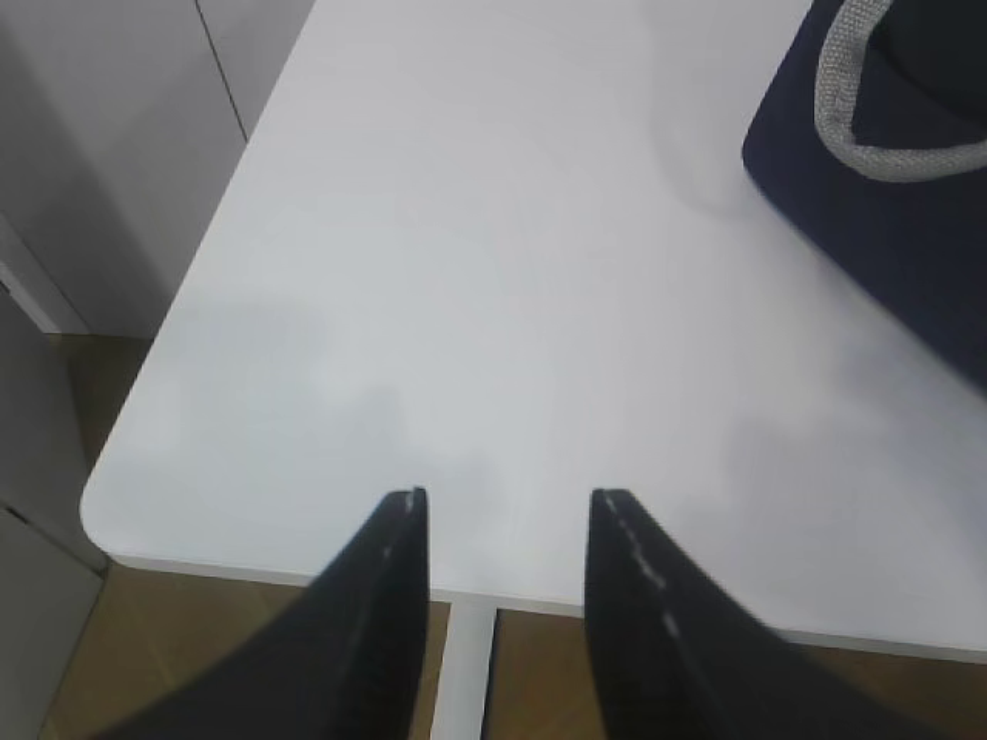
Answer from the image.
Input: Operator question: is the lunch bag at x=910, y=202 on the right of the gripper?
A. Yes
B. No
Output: A
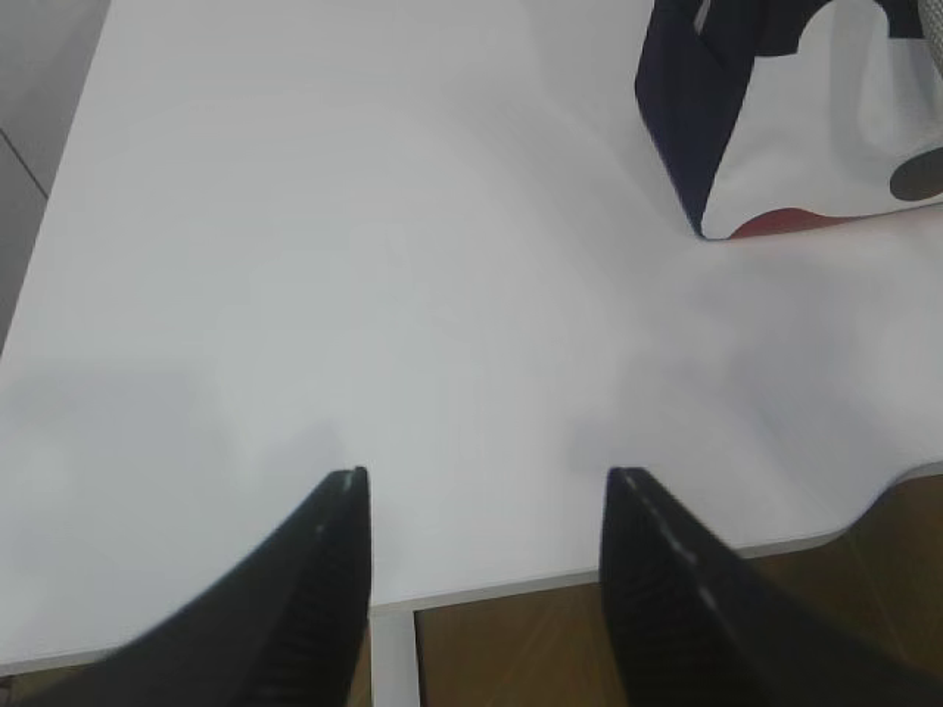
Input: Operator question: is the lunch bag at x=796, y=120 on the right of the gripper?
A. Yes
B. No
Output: A
